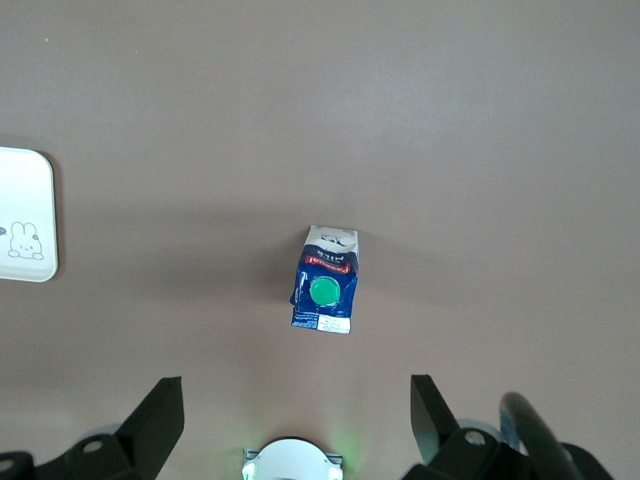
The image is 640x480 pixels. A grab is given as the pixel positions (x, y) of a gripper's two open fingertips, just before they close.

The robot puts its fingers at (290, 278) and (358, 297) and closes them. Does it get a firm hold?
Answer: Yes

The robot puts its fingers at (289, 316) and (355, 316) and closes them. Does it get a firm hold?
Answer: Yes

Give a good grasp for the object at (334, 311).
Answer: [[287, 283], [360, 299]]

